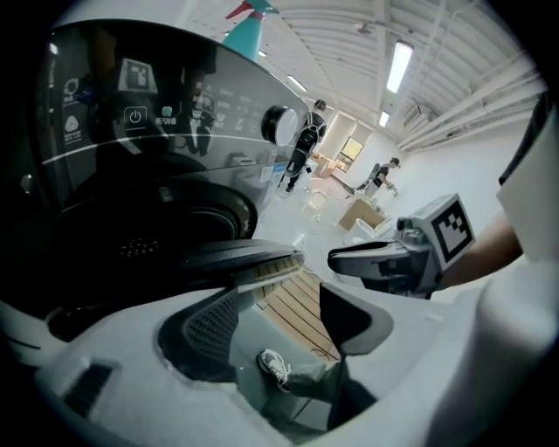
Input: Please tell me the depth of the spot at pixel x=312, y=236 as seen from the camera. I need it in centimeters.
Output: Estimated at 180.4 cm.
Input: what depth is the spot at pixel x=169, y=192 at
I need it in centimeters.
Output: Roughly 12.3 cm.
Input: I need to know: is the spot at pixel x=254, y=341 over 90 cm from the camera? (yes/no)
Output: no
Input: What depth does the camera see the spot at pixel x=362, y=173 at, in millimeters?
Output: Roughly 4399 mm.
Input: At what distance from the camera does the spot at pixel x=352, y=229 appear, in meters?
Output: The depth is 2.044 m.
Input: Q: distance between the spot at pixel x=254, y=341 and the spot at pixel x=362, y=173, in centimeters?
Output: About 565.6 cm apart.
